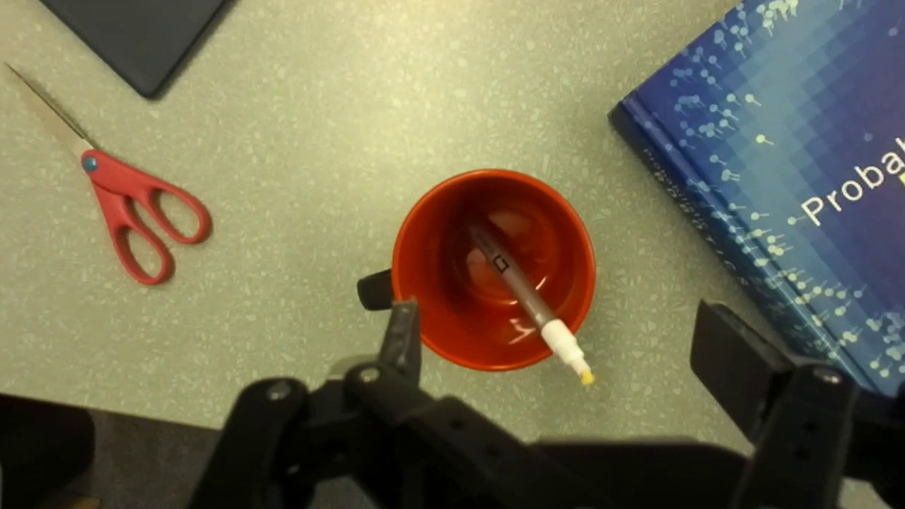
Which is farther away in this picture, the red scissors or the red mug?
the red scissors
